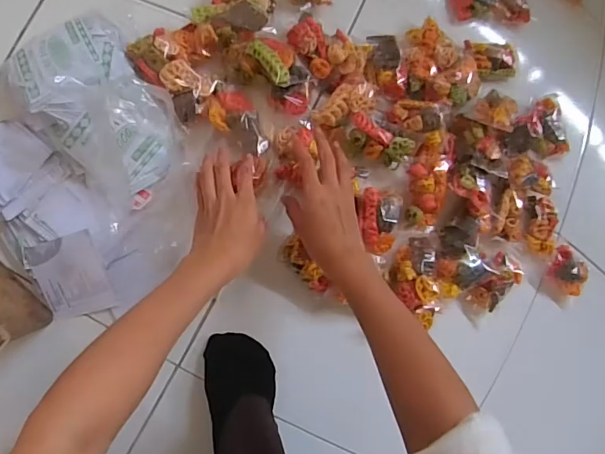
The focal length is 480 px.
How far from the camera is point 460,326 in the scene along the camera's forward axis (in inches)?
23.80

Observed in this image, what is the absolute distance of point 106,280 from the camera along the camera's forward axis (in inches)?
20.76

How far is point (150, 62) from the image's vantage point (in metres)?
0.515

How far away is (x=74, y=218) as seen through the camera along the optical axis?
1.680 ft

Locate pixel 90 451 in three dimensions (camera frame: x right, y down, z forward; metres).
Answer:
(-0.124, 0.139, 0.250)

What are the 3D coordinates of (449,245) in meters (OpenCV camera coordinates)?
(0.187, 0.020, 0.584)

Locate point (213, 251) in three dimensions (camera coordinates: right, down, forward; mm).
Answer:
(-80, 22, 426)

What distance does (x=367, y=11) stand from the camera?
60.9cm

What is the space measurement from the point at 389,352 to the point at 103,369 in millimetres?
223

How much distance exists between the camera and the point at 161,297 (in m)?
0.362

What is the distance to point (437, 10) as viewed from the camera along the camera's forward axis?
24.44 inches

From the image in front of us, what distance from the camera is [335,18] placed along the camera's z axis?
0.589 meters

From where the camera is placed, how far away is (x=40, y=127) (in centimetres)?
51.2
